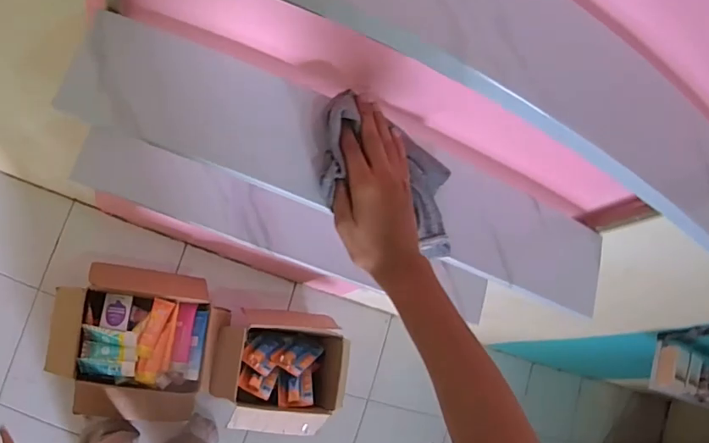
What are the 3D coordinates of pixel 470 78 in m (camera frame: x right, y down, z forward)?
(0.058, -0.065, 0.239)

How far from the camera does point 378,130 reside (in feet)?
1.514

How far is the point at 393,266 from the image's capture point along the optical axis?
43.2 cm

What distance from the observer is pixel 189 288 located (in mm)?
1137

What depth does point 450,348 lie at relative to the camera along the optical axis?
403mm

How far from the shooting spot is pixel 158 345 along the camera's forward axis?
40.06 inches

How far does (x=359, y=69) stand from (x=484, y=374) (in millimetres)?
286

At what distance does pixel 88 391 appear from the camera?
953 mm

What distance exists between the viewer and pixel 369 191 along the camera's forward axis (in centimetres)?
43.5

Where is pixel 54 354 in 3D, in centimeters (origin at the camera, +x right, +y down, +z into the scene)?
(-63.2, 30.5, 97.1)

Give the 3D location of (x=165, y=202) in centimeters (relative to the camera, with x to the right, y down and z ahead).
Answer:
(-24.0, -2.4, 63.3)

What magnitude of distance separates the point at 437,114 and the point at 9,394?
1087 millimetres

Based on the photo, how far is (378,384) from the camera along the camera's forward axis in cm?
139.5

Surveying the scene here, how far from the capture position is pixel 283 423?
1106 mm
